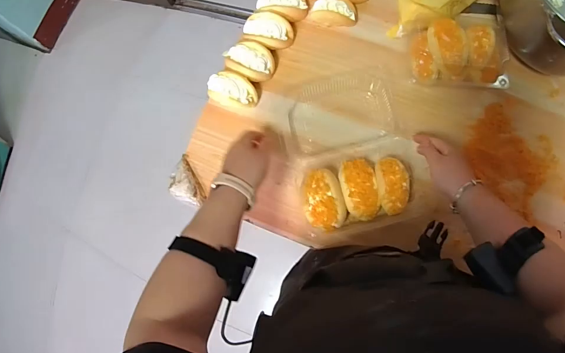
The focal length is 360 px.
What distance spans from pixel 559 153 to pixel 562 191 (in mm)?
70

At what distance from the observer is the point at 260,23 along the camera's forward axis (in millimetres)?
605

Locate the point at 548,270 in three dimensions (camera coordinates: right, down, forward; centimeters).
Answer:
(27.4, 10.5, 29.5)

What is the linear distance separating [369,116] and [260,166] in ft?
0.70

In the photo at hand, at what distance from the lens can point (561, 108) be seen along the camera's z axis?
523 millimetres

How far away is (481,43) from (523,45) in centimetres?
9.8

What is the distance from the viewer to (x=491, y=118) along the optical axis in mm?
543

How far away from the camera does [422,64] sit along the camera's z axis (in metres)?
0.54

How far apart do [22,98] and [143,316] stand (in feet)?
6.34

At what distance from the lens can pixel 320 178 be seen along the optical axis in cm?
54.1

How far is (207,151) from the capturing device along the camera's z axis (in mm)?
623

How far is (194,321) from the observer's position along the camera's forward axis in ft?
1.21

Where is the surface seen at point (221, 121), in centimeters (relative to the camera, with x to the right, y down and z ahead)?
(-10.7, -9.4, 61.9)

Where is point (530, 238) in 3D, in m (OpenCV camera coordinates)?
(0.275, 0.075, 0.333)

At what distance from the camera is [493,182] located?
0.54 m

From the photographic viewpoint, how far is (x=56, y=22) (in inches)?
63.63

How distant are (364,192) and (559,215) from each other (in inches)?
14.51
